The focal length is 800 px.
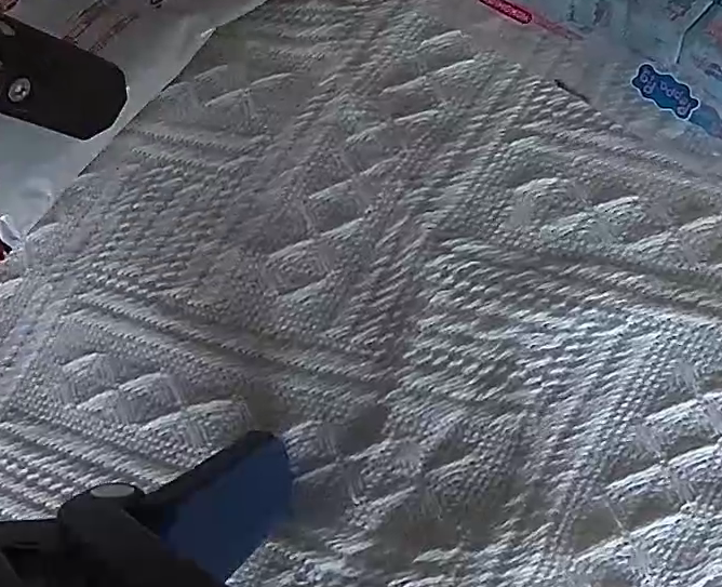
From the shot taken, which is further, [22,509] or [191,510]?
[22,509]

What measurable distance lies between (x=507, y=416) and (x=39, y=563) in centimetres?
9.2

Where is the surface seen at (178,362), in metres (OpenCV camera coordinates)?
(-0.039, 0.015, 0.169)

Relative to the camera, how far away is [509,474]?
146 millimetres

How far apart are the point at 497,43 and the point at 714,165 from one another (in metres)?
0.059

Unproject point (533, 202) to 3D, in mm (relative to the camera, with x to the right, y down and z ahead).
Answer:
(36, -19, 165)

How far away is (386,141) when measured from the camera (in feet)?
0.579

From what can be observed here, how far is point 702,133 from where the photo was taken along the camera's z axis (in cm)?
16.2

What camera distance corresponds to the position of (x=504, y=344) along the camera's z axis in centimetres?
15.5

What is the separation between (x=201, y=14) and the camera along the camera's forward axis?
7.61 inches

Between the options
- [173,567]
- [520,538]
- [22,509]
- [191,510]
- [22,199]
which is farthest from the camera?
[22,199]

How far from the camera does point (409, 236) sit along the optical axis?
0.167 m

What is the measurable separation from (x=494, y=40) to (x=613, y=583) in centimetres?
12.4

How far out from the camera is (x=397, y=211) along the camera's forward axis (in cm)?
16.9

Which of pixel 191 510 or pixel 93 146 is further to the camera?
pixel 93 146

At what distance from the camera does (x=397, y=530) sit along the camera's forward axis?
0.146 meters

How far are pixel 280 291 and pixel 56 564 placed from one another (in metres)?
0.091

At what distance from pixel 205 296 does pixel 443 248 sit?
5.2cm

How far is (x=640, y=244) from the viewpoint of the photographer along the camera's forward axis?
0.513 feet

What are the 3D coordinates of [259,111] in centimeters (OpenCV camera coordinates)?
(-2.5, -4.2, 18.8)

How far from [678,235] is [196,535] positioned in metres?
0.111

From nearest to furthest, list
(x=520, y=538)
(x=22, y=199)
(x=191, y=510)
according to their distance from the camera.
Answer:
(x=191, y=510) → (x=520, y=538) → (x=22, y=199)

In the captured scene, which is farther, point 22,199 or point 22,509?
point 22,199
